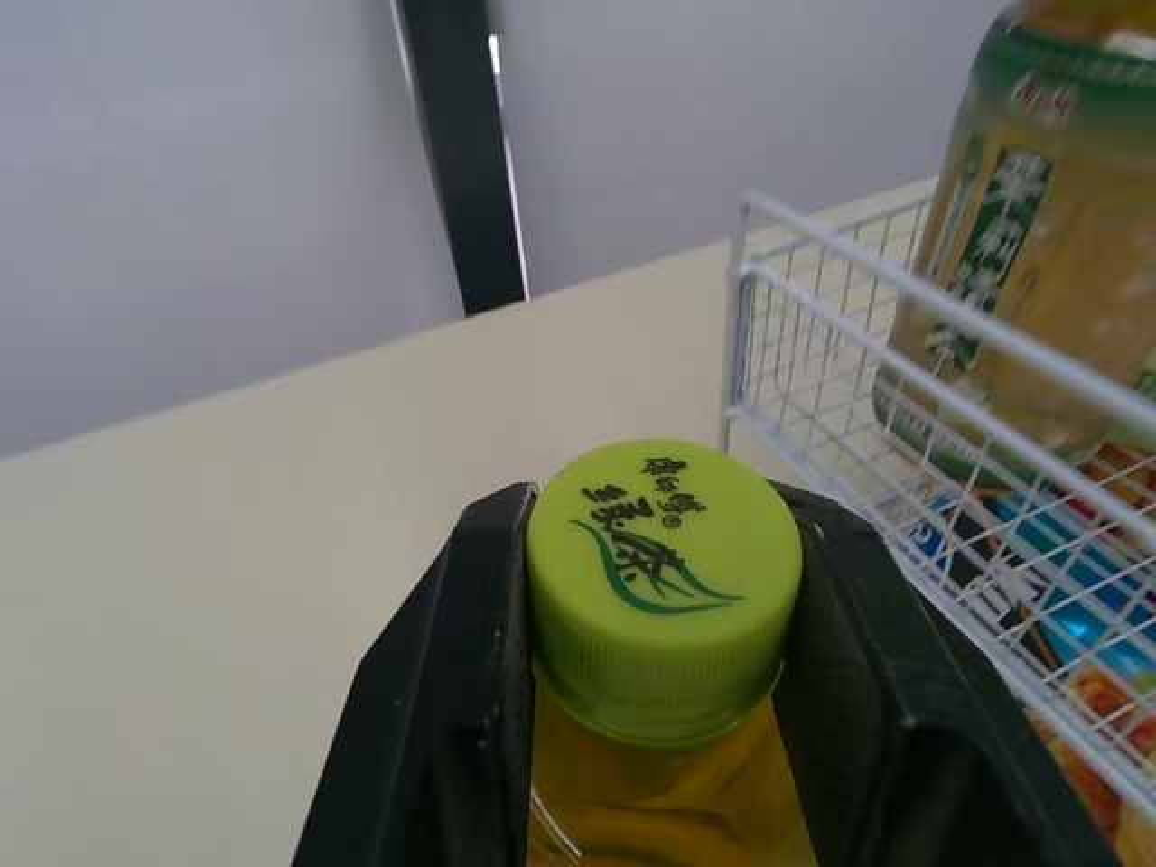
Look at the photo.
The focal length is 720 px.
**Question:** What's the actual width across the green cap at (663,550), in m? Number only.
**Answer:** 0.027

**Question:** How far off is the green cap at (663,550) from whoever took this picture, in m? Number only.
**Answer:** 0.077

